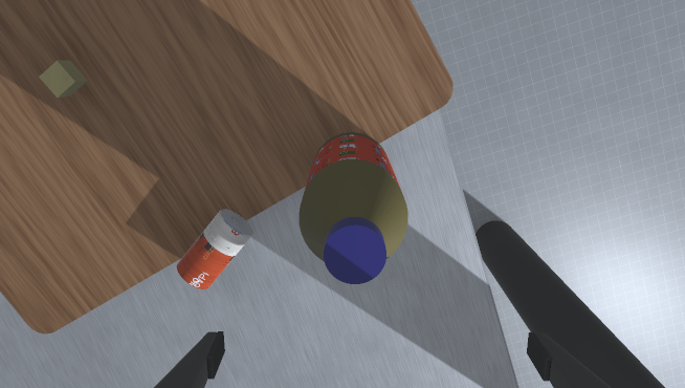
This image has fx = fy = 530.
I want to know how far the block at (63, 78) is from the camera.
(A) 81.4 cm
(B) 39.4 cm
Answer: (B) 39.4 cm
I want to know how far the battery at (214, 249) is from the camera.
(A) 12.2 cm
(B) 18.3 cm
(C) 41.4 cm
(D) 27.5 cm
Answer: (C) 41.4 cm
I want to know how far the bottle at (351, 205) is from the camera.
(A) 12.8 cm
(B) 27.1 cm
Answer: (B) 27.1 cm
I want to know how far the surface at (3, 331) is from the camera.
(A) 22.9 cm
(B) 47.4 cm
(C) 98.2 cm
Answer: (B) 47.4 cm
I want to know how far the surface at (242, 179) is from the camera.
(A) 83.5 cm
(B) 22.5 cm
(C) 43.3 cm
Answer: (C) 43.3 cm
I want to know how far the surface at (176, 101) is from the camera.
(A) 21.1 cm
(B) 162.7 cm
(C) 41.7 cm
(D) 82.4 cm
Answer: (C) 41.7 cm
